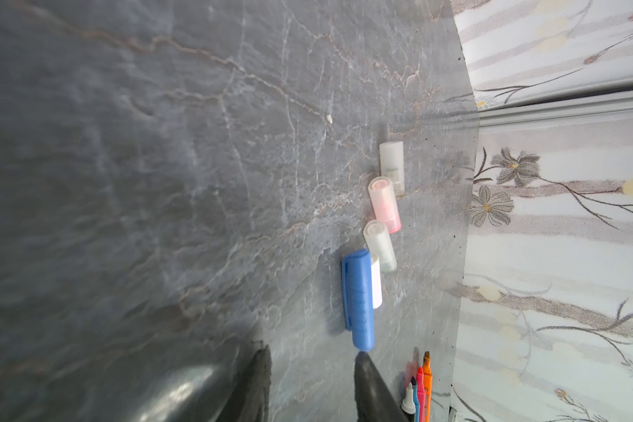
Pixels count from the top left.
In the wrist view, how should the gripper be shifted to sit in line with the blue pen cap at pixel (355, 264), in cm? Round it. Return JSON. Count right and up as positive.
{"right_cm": 2, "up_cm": 1}
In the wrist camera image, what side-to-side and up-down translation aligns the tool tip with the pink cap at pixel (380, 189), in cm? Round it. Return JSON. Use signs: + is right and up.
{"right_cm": 4, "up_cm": 3}
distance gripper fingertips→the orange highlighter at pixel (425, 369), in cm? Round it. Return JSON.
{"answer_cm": 29}
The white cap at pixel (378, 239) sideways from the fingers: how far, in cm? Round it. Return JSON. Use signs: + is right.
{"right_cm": 4}
